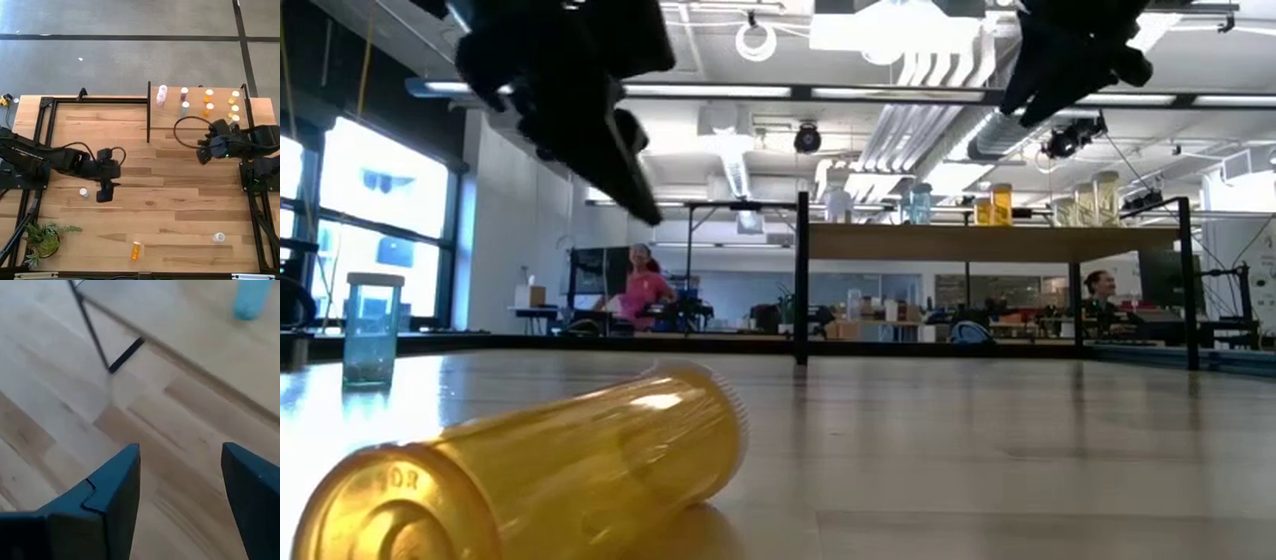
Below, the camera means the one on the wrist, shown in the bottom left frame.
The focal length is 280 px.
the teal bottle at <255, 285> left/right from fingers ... Right: 2.4 in.
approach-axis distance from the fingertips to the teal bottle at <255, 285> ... 5.0 in.
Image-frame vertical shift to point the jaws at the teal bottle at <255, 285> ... Up.
